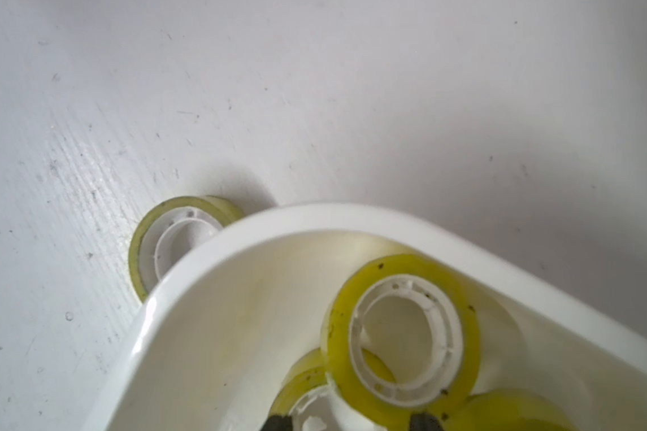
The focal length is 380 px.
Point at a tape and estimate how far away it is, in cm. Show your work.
Position in the image: (181, 223)
Edge pixels: (129, 270), (215, 197)
Size in the image = √((215 − 129)² + (270 − 197)²) = 113 px
True size ≈ 3.8 cm
Distance = focal length × true size ÷ size in the image = 380 × 3.8 ÷ 113 = 12.8 cm
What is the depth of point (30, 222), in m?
0.152
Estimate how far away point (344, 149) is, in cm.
14.4
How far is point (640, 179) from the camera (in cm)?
13.9
